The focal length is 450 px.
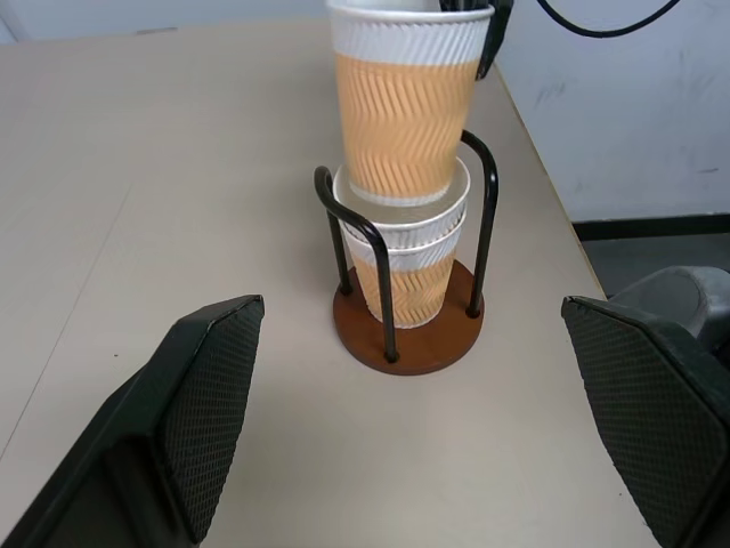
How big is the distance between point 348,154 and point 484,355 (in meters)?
0.159

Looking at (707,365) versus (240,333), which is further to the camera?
(240,333)

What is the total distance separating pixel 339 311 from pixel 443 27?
0.634ft

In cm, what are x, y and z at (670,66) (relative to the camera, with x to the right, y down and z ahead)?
(58.1, -40.1, 84.8)

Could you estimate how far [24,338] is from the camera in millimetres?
333

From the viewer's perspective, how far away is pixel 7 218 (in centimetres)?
42.3

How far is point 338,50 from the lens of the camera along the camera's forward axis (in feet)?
0.587

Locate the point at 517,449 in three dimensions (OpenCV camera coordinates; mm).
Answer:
(87, 100, 258)

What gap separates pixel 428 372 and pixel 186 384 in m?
0.235

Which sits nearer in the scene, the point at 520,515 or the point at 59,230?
the point at 520,515

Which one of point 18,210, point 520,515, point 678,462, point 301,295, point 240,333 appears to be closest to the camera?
point 678,462

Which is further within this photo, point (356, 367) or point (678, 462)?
point (356, 367)

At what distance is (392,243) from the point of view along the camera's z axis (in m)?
0.226

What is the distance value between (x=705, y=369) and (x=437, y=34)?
5.42 inches

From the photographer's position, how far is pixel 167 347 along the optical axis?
0.072m

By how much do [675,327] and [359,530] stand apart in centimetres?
21.3

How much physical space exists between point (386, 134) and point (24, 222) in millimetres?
400

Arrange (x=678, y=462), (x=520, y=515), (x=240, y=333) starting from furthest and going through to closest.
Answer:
(x=520, y=515)
(x=240, y=333)
(x=678, y=462)

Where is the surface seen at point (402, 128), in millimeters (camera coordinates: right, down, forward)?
(15, -62, 187)

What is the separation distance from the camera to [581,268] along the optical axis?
32.7cm

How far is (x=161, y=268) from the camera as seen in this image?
14.32 inches

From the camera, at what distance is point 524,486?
0.807 ft

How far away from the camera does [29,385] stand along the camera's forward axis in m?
0.308
